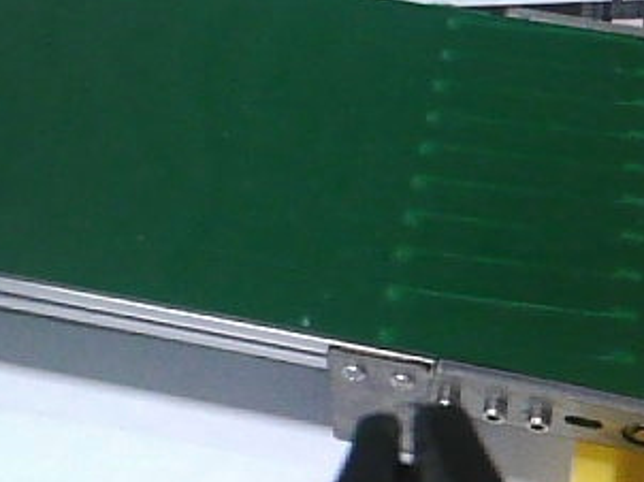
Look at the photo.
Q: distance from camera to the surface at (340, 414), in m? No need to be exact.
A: About 0.36 m
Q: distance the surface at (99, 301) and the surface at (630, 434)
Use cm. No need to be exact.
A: About 17 cm
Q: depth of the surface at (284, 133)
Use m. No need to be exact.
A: About 0.37 m
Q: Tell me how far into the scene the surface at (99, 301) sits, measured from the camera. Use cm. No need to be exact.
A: About 34 cm
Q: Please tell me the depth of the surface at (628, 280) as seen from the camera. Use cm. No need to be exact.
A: About 33 cm
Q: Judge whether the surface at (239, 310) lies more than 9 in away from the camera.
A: Yes
